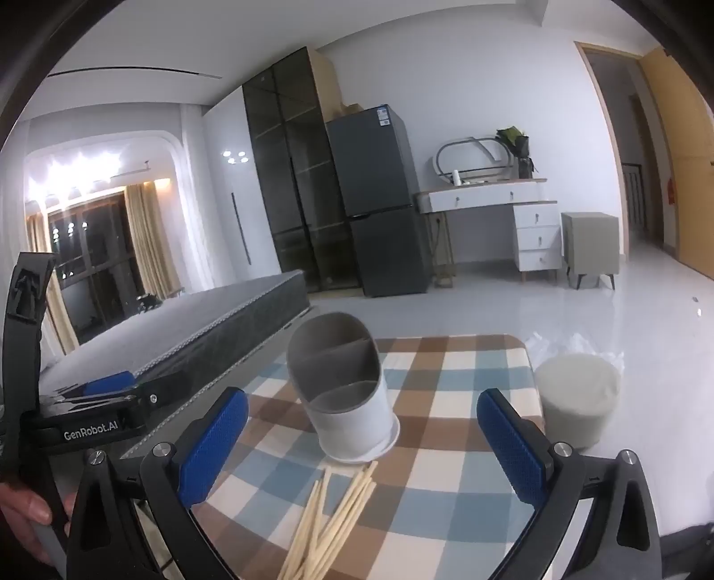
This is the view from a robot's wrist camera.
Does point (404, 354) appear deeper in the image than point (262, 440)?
yes
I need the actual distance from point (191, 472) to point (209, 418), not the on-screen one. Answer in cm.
2.6 cm
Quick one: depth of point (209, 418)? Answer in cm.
8.6 cm
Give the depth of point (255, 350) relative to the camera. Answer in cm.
100.5 cm
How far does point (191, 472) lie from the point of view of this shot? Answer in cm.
6.3 cm
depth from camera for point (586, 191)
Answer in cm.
152.4 cm
